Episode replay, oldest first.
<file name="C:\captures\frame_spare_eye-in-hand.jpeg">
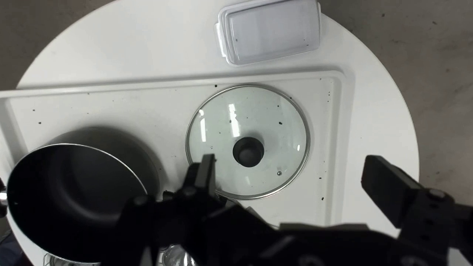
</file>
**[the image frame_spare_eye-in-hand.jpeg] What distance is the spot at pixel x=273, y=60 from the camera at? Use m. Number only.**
0.489

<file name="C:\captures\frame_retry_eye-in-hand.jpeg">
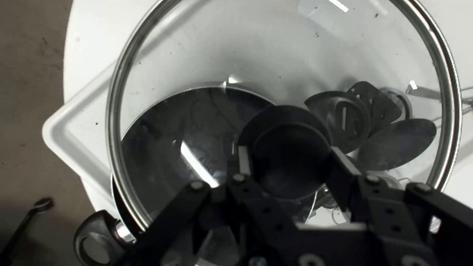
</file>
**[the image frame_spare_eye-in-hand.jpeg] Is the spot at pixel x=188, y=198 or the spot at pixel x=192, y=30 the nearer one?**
spot at pixel x=188, y=198

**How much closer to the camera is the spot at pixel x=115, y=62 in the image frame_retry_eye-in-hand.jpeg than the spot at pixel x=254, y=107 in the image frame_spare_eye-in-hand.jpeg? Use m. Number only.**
0.138

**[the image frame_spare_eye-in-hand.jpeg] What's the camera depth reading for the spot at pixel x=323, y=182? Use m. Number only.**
0.577

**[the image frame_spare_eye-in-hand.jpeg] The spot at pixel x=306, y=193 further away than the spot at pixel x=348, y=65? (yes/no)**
Yes

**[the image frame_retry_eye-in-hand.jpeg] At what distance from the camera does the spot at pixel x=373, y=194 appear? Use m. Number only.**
0.111

